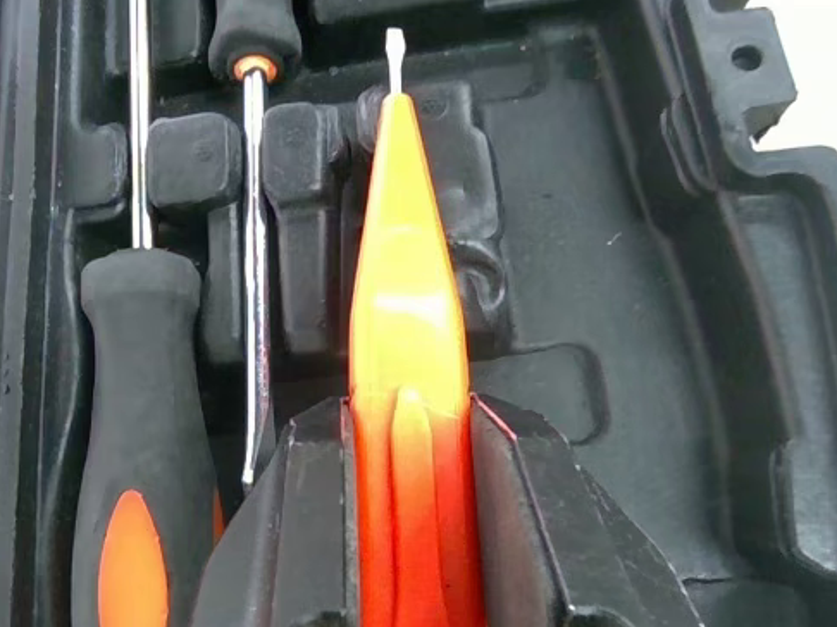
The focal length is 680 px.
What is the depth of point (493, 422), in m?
0.086
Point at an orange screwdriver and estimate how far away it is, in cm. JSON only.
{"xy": [410, 314], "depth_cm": 9.4}
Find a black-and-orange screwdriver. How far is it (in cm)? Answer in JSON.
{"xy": [138, 538], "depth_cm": 10.6}
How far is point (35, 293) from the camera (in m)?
0.123
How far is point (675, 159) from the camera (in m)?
0.120
